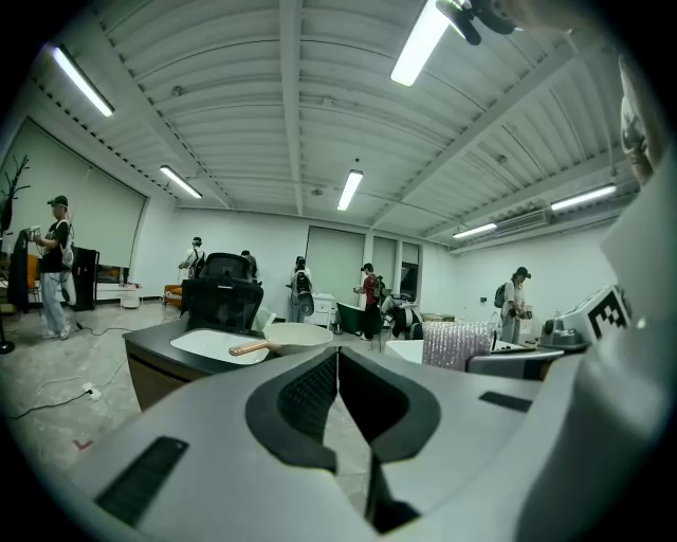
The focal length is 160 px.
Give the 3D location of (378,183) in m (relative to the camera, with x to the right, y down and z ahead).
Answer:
(0.706, -1.487, 2.537)

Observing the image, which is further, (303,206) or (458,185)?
(303,206)

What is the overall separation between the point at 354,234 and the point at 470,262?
369.0 cm

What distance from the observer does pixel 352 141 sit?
170.2 centimetres

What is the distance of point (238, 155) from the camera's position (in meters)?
1.94

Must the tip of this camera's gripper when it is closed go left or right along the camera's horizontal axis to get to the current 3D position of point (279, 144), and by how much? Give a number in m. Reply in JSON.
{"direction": "left", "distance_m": 0.808}

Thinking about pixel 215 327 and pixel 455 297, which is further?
pixel 455 297

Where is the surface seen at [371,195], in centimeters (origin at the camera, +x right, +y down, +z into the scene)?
(64.2, -138.6, 280.3)

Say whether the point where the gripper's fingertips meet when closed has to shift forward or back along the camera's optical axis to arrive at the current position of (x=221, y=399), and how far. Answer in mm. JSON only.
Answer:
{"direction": "back", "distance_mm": 65}

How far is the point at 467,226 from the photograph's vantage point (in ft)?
10.25

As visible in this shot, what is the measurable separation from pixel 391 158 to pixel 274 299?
3.69 m

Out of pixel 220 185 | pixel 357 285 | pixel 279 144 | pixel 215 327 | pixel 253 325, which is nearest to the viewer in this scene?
pixel 215 327

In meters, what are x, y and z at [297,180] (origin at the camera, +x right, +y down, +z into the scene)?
(-0.663, -1.474, 2.411)

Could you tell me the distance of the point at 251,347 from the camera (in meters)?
0.38

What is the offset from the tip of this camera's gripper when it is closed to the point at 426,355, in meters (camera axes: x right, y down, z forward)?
(0.107, 0.058, 0.066)

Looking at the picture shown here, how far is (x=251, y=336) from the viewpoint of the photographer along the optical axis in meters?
0.74

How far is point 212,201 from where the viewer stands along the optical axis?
331.9 centimetres

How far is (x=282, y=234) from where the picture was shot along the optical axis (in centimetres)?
388.6

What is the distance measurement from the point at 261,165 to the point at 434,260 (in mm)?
5033

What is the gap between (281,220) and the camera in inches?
153.92

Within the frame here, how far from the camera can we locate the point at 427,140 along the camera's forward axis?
57.43 inches

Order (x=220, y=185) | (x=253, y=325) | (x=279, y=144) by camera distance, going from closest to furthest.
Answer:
(x=253, y=325) < (x=279, y=144) < (x=220, y=185)

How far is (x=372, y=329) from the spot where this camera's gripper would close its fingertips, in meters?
3.41

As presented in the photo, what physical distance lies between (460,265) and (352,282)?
3.62 m

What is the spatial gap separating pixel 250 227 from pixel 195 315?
349.6 centimetres

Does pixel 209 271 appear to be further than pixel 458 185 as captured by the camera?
No

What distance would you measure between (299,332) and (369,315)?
8.614 feet
